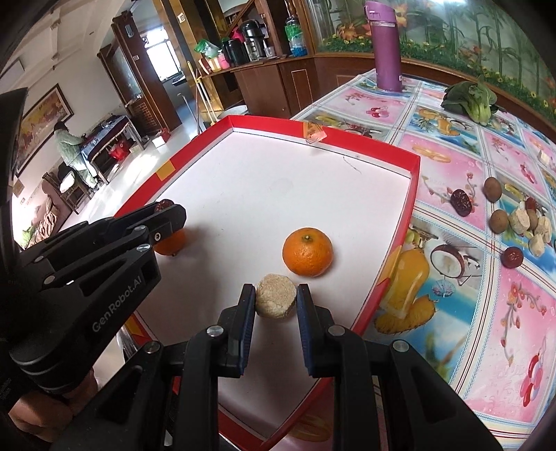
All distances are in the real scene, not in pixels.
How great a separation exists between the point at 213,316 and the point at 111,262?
0.084 metres

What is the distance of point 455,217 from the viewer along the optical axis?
145 mm

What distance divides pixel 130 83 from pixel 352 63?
157.82 inches

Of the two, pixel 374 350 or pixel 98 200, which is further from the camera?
pixel 98 200

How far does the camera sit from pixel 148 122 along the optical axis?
9.852ft

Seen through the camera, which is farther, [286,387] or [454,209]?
[454,209]

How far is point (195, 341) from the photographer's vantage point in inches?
2.78

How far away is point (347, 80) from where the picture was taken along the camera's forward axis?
101.9 cm

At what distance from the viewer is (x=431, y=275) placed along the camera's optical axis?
0.411ft

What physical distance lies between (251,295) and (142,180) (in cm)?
256.7

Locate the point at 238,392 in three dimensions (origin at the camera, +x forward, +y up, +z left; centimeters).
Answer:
(10.6, -9.9, 2.3)

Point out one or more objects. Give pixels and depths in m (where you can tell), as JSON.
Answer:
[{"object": "orange", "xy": [308, 252], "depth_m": 0.126}, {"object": "flowered tablecloth", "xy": [462, 163]}, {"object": "tray", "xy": [414, 180], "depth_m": 0.155}]

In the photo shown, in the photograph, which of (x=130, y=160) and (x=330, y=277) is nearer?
(x=330, y=277)

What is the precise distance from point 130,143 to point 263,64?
3.316 m

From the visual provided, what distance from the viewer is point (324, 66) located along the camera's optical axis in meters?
1.023

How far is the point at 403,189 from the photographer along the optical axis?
0.573 feet

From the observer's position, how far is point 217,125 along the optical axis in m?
0.268

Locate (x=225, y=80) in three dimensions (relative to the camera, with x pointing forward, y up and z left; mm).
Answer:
(1581, 1444, 471)
